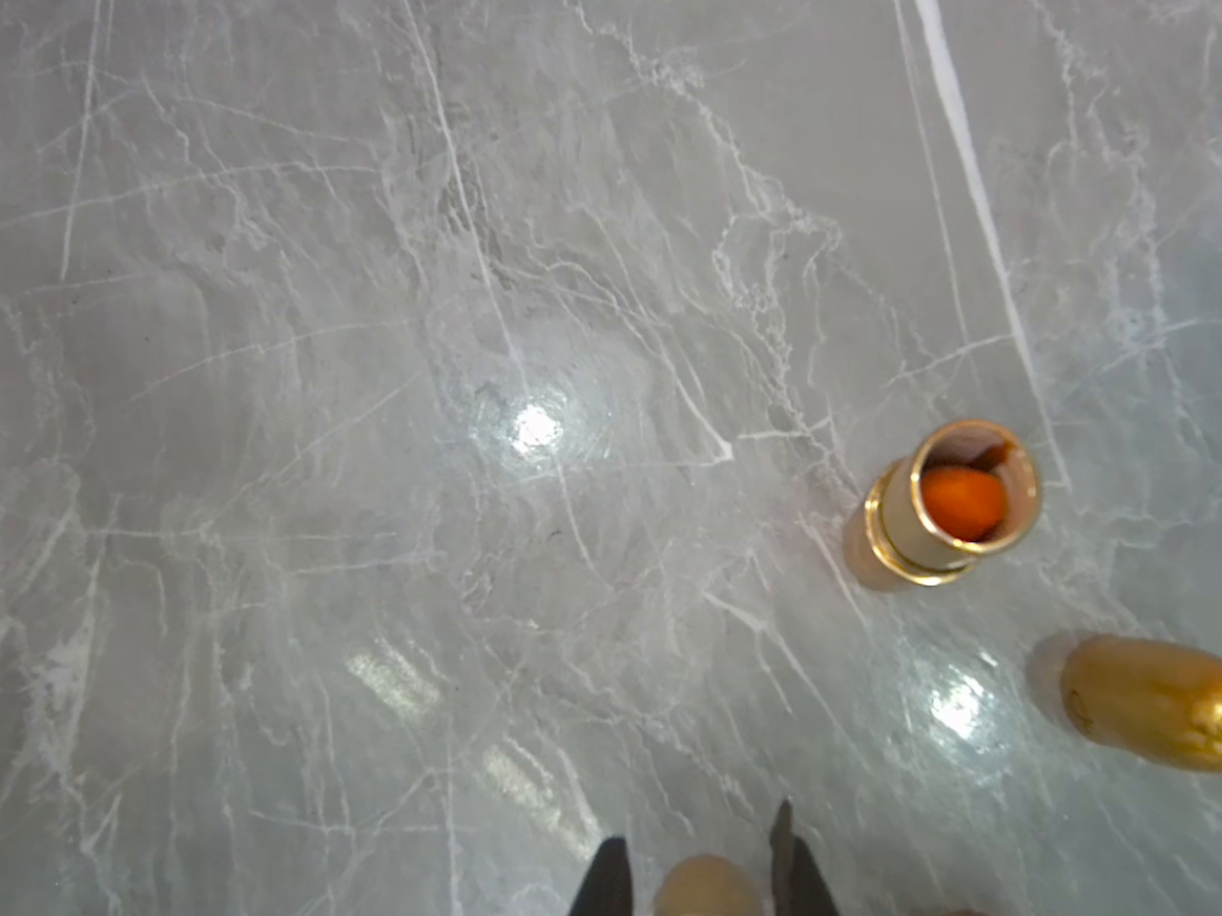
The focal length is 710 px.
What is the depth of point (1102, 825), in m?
0.132
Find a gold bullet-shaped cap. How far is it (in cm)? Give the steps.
Position in the image: (1157, 700)
Endpoints: (1154, 762), (1183, 646)
Size in pixels = √((1183 - 1154)² + (762 - 646)²) = 120 px
Actual size ≈ 1.8 cm
Depth = focal length × actual size / size in pixels = 710 × 1.8 / 120 = 10.7 cm
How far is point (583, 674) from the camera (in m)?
0.144
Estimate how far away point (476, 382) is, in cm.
15.9
